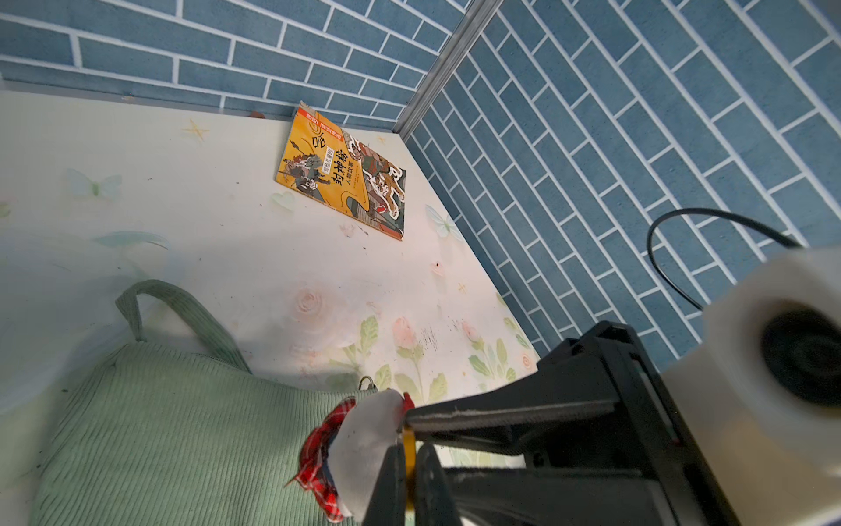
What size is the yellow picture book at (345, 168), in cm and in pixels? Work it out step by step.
Actual size ≈ 22.2 cm
Opposite edges: (288, 141), (404, 196)
Apparent size = √((404 − 288)² + (196 − 141)²) = 128 px
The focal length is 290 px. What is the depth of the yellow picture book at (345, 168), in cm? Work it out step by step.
Depth = focal length × actual size / apparent size = 290 × 22.2 / 128 = 50.3 cm
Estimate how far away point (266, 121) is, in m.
0.474
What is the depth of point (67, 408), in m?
0.219
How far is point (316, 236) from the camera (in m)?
0.434
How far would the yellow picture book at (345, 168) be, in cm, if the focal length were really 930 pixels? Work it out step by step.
Depth = focal length × actual size / apparent size = 930 × 22.2 / 128 = 161.3 cm
